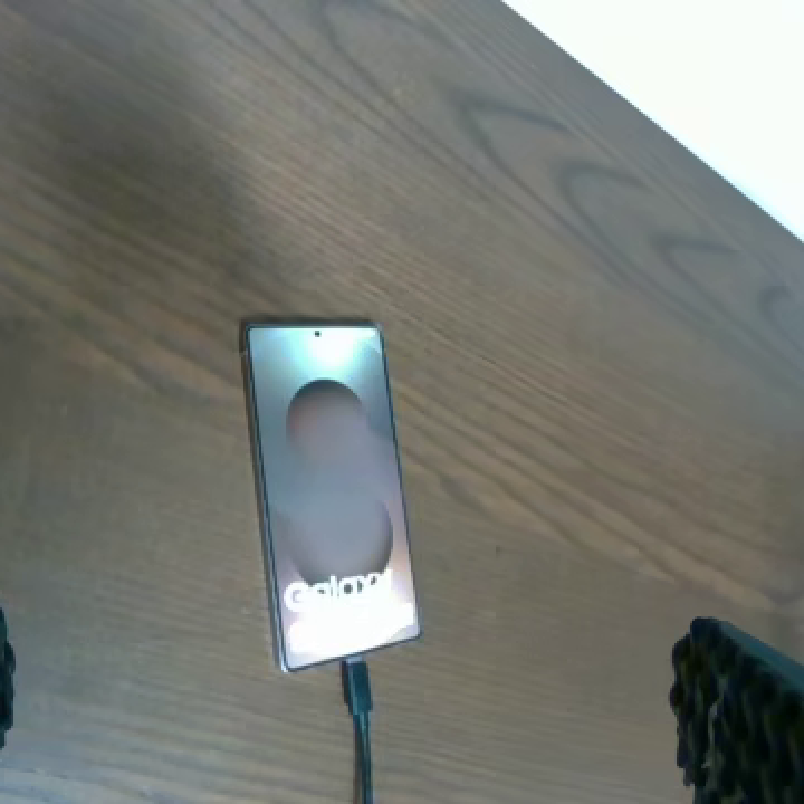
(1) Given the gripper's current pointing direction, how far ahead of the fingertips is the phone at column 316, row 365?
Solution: roughly 26.1 cm
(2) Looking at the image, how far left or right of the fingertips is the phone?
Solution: 2.1 cm to the left
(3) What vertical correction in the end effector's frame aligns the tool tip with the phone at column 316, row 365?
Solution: 6.9 cm down
